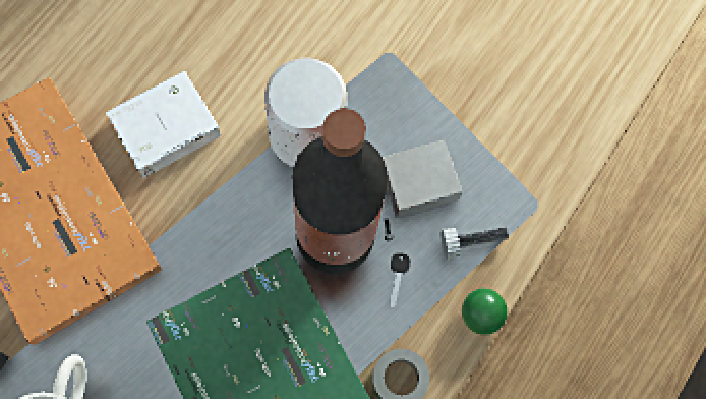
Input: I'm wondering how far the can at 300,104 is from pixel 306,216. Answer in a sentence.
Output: A straight line from pixel 306,216 to the can at 300,104 would be 131 millimetres long.
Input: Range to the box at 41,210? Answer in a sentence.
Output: The camera depth at the box at 41,210 is 981 millimetres.
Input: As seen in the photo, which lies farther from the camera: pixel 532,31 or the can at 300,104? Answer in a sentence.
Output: Out of pixel 532,31 and the can at 300,104, the one further from the camera is pixel 532,31.
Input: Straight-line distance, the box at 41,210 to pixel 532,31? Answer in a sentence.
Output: The vector from the box at 41,210 to pixel 532,31 has a length of 522 millimetres.
